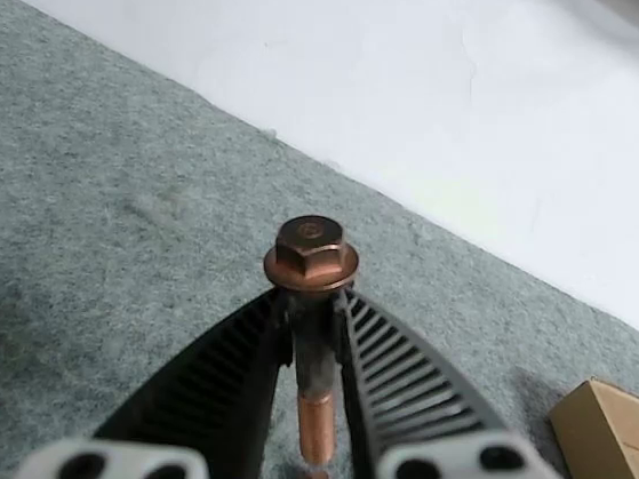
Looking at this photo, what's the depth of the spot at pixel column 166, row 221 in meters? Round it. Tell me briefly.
That's 0.31 m.

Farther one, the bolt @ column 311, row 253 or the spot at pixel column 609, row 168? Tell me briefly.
My answer is the spot at pixel column 609, row 168.

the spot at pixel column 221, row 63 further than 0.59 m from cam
No

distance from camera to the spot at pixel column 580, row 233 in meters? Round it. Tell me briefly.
Roughly 0.49 m.

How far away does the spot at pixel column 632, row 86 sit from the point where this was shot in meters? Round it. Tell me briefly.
Its depth is about 0.41 m.

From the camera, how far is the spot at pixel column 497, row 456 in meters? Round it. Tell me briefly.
Somewhere near 0.08 m.

